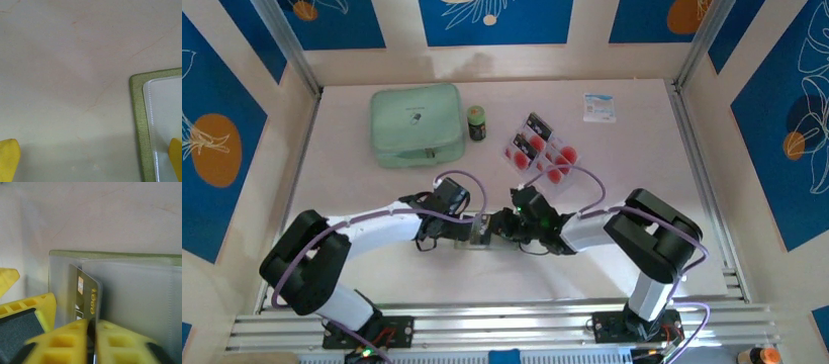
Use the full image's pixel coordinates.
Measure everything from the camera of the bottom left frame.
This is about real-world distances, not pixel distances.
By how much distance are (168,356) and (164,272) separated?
0.037 m

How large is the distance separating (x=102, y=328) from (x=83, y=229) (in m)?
0.077

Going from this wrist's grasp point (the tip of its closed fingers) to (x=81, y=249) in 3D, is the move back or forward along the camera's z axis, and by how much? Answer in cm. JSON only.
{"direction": "forward", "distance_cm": 2.8}

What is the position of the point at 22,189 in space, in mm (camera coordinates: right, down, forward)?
(-98, -120, 212)

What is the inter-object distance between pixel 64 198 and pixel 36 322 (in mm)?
109

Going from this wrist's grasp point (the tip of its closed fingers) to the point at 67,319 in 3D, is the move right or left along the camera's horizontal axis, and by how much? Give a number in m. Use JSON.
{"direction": "left", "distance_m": 0.022}

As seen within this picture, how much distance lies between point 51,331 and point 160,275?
62mm

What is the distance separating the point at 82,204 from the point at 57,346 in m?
0.101

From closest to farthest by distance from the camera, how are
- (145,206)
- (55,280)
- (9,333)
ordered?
(145,206)
(9,333)
(55,280)

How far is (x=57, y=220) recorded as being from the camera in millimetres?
146

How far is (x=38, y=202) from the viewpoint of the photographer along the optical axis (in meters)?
0.177

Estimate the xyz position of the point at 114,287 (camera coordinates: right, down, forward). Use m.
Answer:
(0.016, 0.009, 0.097)

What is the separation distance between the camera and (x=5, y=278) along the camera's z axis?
0.666 feet

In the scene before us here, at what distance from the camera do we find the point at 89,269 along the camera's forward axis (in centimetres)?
11.3

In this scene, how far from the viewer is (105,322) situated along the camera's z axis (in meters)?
0.085

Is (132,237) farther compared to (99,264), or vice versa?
(99,264)

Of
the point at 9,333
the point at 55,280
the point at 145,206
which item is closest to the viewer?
the point at 145,206

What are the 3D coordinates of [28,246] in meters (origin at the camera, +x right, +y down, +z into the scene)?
(-0.089, -0.038, 0.211)

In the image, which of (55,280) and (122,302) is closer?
(122,302)

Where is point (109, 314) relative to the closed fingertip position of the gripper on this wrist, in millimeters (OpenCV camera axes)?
(12, -5, 8)

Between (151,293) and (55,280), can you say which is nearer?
(151,293)

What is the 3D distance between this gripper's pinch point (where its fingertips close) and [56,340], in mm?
29

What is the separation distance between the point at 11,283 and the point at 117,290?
173 millimetres

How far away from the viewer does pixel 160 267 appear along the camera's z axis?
0.245 feet

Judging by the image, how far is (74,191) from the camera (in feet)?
0.405

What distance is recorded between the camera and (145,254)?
8.0 centimetres

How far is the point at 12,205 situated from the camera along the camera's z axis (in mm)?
257
